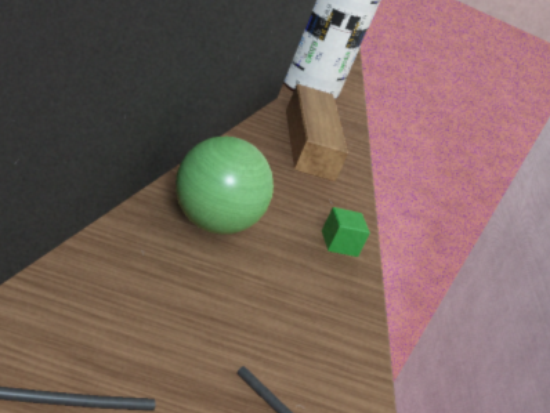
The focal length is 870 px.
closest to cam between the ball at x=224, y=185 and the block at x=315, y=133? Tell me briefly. The ball is closest.
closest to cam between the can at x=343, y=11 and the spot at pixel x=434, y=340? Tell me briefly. The can at x=343, y=11 is closest.
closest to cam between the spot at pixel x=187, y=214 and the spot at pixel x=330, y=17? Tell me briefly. The spot at pixel x=187, y=214 is closest.
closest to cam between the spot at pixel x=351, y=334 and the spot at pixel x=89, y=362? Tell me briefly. The spot at pixel x=89, y=362 is closest.
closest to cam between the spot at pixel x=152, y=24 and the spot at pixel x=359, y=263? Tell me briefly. The spot at pixel x=152, y=24 is closest.
